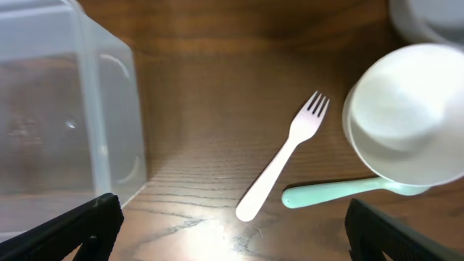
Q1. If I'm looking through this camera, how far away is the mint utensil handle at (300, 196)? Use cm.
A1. 25.1 centimetres

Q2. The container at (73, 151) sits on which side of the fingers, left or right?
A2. left

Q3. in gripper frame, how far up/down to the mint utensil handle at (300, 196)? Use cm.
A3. 9.9 centimetres down

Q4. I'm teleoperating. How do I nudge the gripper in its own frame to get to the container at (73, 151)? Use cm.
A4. 18.5 centimetres to the left, 6.7 centimetres down, 16.6 centimetres forward

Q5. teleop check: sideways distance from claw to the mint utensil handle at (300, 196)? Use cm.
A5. 7.5 centimetres to the right

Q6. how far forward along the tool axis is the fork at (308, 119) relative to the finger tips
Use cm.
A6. 15.1 centimetres

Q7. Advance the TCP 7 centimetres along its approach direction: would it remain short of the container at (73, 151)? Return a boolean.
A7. true

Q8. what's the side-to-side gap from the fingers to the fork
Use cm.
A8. 7.9 centimetres to the right

